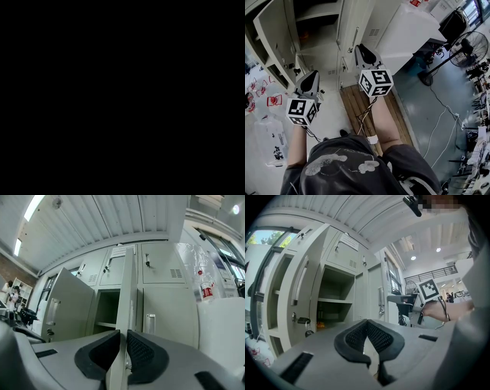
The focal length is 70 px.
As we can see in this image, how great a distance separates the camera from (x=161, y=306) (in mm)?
330

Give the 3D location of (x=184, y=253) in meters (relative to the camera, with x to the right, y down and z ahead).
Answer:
(0.497, -0.324, 0.437)

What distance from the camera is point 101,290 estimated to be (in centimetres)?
47.7

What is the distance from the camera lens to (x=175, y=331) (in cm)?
26.2

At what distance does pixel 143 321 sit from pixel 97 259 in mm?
638

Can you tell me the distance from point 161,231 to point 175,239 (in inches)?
13.16

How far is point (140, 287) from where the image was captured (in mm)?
403

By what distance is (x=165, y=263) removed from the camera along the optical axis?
42.5 cm

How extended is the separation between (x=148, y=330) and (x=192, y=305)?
0.269 m

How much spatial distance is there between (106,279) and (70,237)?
2020 mm

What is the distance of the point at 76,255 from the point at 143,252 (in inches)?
81.67

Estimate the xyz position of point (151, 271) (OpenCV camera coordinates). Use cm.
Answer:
(17.9, -13.4, 42.9)

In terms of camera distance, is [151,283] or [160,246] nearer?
[151,283]

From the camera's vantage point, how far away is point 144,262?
47.4cm

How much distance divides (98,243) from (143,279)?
5.727 ft

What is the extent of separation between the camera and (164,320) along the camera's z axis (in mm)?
299

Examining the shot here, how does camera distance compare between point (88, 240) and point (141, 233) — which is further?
point (88, 240)

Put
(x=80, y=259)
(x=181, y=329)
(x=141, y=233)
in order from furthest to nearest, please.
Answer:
(x=80, y=259), (x=141, y=233), (x=181, y=329)

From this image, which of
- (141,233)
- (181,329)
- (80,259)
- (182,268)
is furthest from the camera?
(80,259)

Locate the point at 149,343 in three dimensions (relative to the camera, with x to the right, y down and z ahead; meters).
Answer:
(0.028, 0.055, 0.065)

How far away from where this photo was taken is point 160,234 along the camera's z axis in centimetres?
115.3

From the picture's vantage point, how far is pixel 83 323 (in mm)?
378

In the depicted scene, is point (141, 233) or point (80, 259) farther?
point (80, 259)
